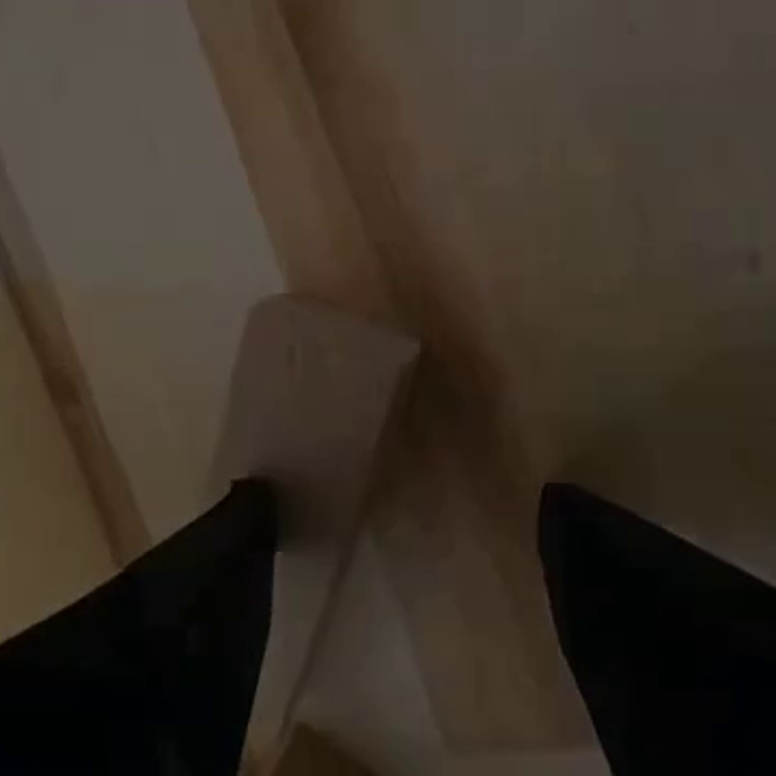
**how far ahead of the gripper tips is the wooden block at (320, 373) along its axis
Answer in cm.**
0.8 cm.

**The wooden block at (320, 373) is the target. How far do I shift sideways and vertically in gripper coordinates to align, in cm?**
1.6 cm to the left and 2.1 cm up.

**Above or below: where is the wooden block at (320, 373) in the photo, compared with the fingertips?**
Above.

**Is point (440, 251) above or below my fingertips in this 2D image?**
Above.

